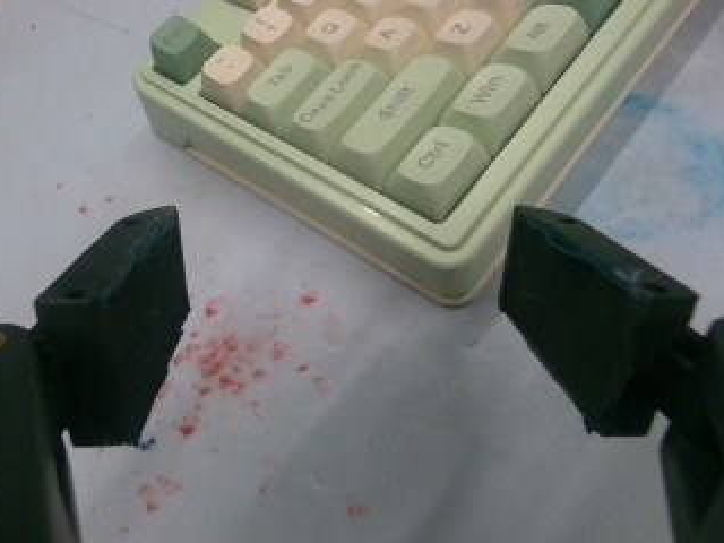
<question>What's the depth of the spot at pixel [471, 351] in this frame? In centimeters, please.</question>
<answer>12.8 cm</answer>
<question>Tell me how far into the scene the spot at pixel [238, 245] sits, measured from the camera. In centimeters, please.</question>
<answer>16.1 cm</answer>
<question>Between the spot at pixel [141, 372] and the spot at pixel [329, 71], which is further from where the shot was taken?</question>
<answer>the spot at pixel [329, 71]</answer>
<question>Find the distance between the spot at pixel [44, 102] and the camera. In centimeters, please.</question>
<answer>23.3 cm</answer>
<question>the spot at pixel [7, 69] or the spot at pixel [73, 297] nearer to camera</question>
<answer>the spot at pixel [73, 297]</answer>
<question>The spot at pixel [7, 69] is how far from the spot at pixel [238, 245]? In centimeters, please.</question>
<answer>21.4 cm</answer>
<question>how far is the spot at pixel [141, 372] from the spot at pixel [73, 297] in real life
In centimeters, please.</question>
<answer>1.8 cm</answer>
